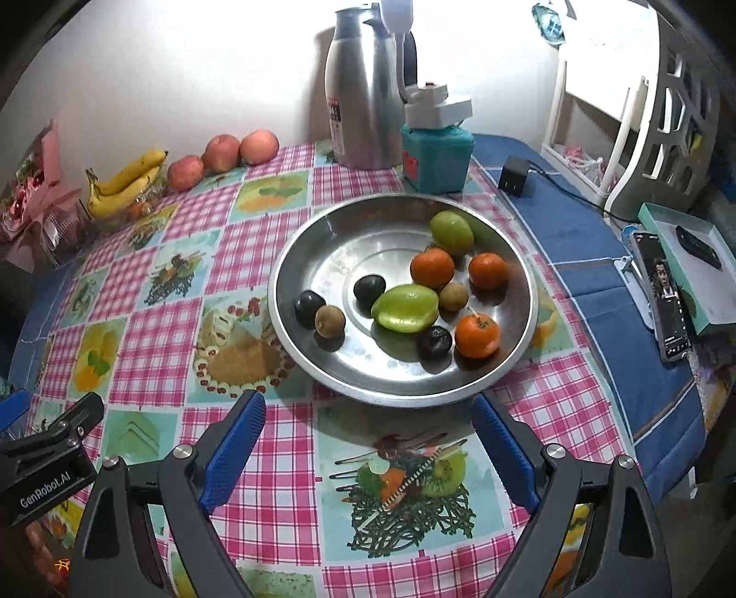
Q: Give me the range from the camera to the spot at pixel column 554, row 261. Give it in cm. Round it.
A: Roughly 27 centimetres from the viewpoint.
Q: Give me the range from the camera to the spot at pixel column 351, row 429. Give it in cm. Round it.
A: Roughly 19 centimetres from the viewpoint.
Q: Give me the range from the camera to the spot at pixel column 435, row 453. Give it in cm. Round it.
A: Roughly 17 centimetres from the viewpoint.
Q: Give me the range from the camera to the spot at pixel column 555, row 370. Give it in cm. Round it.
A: Roughly 20 centimetres from the viewpoint.
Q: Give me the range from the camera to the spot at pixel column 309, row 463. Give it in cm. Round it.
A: Roughly 17 centimetres from the viewpoint.
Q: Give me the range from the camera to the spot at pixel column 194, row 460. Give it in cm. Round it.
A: Roughly 6 centimetres from the viewpoint.
